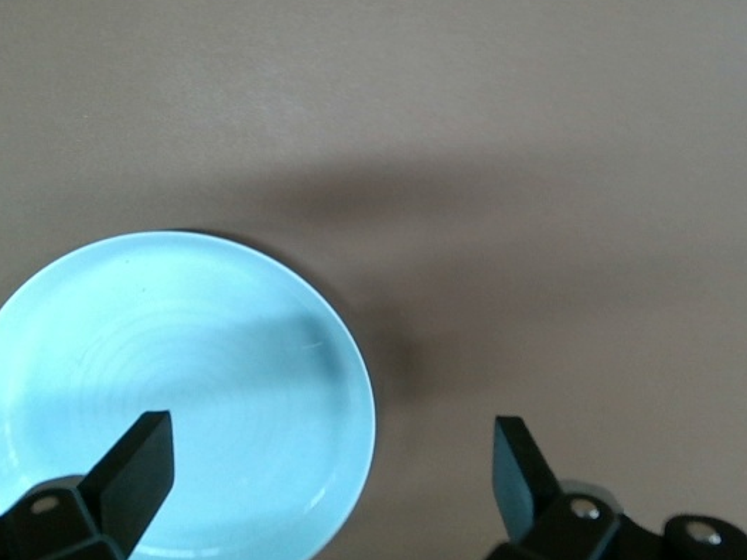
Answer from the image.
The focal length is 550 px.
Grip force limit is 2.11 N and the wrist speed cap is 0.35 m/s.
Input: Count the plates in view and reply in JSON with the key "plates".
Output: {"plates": 1}
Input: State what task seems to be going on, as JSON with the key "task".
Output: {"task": "picking up or placing a plate with a gripper"}
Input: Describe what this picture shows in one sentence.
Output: A round light-blue plate lies on a plain grey-brown surface, with the two black fingers of an open gripper at the bottom of the view.
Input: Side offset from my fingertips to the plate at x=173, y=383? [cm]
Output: Close to 8.6 centimeters left.
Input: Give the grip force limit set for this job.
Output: The grip force limit is 2.11 N.
